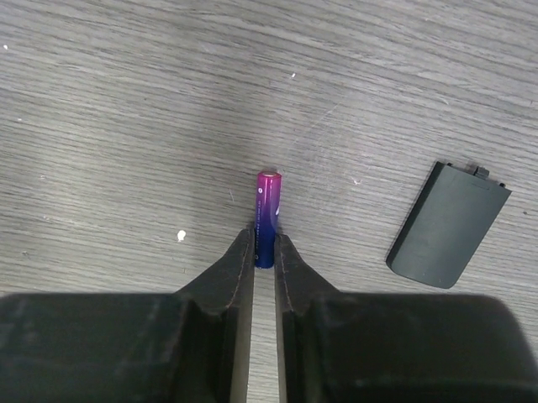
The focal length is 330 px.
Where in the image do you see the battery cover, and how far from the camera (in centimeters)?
(447, 223), 15.1 centimeters

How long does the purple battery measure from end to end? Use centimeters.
4.4 centimeters

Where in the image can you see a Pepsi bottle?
can't see any Pepsi bottle

